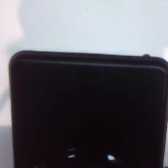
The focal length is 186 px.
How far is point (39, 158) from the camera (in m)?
0.085
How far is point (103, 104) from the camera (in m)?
0.080
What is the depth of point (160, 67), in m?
0.077
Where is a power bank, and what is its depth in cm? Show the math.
Pixel: (89, 123)
Edges: (12, 123), (166, 130)
Size in the image = √((166 − 12)² + (130 − 123)²) = 154 px
True size ≈ 6.9 cm
Depth = focal length × true size ÷ size in the image = 186 × 6.9 ÷ 154 = 8.3 cm
